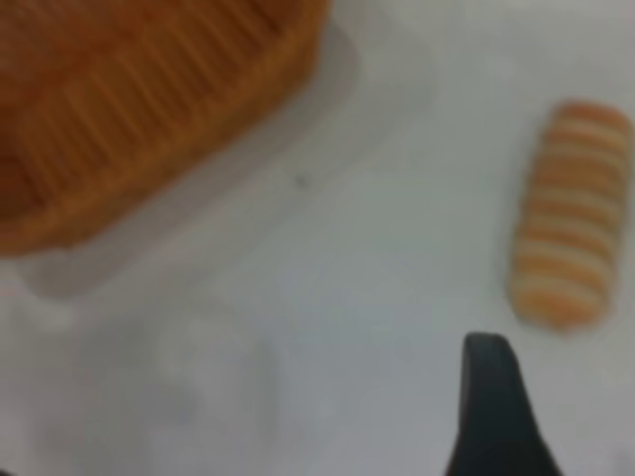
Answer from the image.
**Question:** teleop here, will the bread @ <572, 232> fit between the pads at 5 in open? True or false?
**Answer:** True.

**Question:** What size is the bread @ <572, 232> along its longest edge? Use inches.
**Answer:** It's 5.5 in long.

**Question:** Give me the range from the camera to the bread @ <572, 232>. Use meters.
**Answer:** It's roughly 0.395 m from the lens.

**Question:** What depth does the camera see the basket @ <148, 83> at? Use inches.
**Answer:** I'd say 20.5 in.

